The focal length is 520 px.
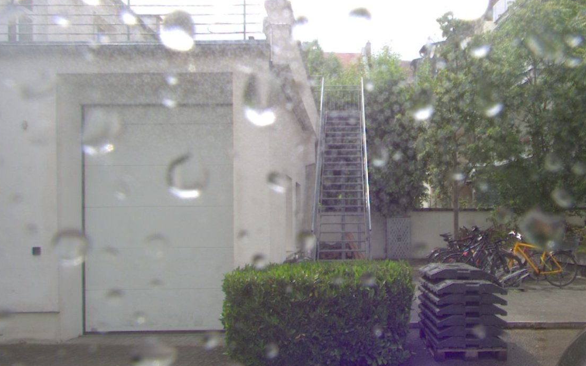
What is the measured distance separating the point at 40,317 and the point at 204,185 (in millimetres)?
2860

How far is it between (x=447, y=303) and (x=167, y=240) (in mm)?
4575

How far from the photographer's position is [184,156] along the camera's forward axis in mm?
8293

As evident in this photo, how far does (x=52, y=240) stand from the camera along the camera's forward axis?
7.65 metres

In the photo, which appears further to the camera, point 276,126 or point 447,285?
point 276,126

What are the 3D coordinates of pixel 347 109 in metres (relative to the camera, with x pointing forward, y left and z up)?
(18.94, -2.04, 2.59)

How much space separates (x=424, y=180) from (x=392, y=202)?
1.37 meters

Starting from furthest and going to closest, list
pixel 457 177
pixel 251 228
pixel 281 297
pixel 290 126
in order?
pixel 457 177
pixel 290 126
pixel 251 228
pixel 281 297

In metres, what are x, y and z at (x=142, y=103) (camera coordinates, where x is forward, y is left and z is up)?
(8.32, 2.25, 1.15)

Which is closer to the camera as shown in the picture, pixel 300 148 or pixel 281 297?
pixel 281 297

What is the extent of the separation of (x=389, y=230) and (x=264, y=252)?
10969 millimetres

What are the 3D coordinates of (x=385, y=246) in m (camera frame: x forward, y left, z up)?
(18.26, -3.36, -2.19)

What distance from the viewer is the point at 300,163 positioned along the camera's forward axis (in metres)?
11.7

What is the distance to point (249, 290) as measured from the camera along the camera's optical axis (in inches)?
213

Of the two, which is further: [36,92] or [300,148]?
[300,148]

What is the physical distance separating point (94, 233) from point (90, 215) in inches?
10.6

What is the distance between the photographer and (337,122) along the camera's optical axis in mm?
16540

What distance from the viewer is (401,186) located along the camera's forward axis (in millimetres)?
17661

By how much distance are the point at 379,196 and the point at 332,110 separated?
3.54 metres

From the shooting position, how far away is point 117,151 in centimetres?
842

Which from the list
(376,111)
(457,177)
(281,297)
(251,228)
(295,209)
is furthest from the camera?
(376,111)

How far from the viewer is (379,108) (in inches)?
729

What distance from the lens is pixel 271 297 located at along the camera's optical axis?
5.32 m
